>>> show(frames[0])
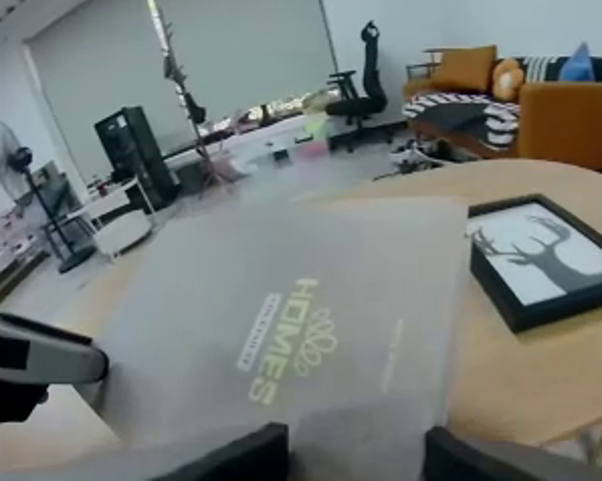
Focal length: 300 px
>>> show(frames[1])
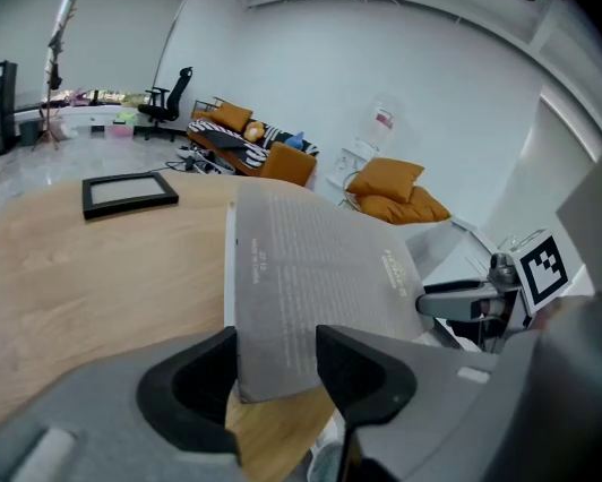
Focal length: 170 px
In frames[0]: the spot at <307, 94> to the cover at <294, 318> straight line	381 centimeters
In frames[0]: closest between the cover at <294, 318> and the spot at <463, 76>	the cover at <294, 318>
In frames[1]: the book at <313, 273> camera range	13 centimeters
